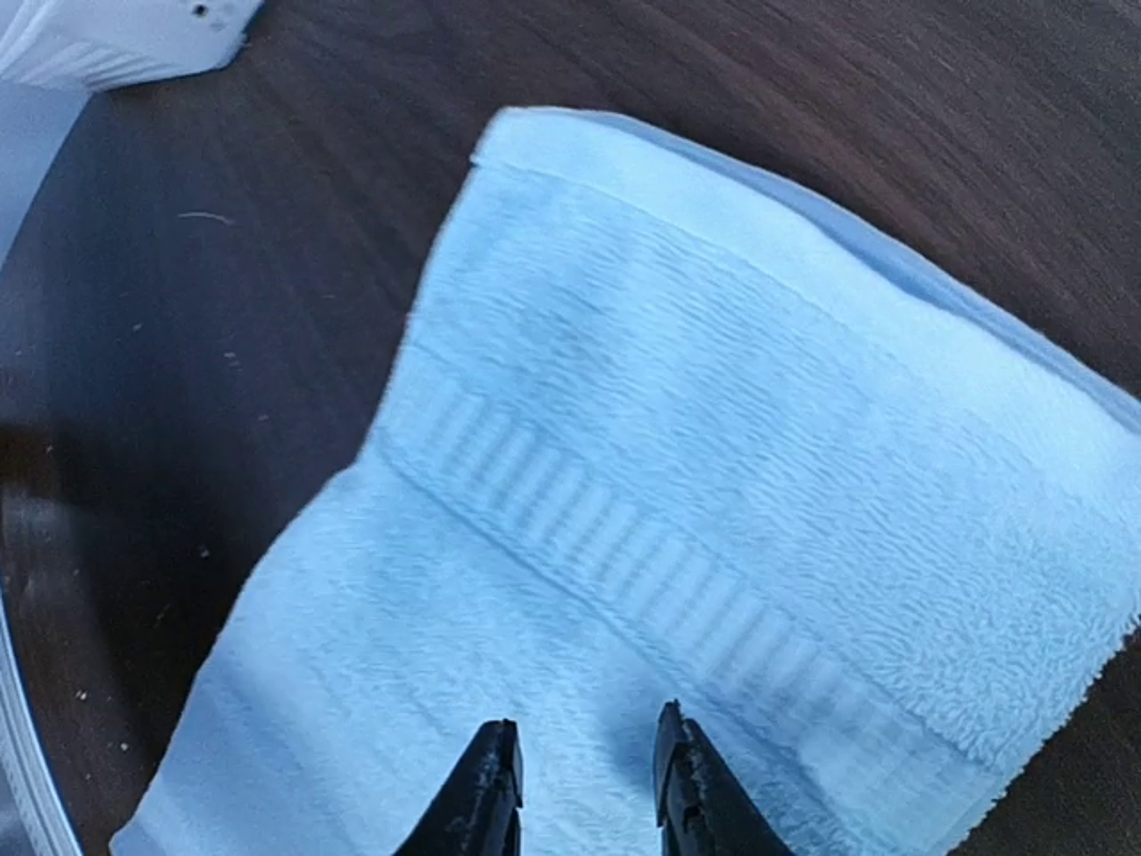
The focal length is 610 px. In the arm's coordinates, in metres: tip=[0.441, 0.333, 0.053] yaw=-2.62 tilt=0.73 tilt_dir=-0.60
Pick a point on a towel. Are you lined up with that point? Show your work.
Towel: pixel (703, 450)
Where the gripper would land if lowered vertically: (621, 723)
Offset right in the image ≈ 0.018 m
Offset up in the image ≈ 0.052 m
Image right, in the arm's axes = (cos(yaw), sin(yaw)) = (cos(-2.62), sin(-2.62)) = (-0.867, -0.498)
Image up, in the arm's axes = (-sin(yaw), cos(yaw)) = (0.498, -0.867)
Move = offset right × image right + offset up × image up = 0.018 × (-0.867, -0.498) + 0.052 × (0.498, -0.867) = (0.010, -0.054) m
Goal = tip + move = (0.441, 0.333) + (0.010, -0.054) = (0.451, 0.279) m
Length of the move = √(0.010² + (-0.054)²) = 0.055 m
Lined up (within 0.02 m)? 0.055 ≥ 0.02, so no
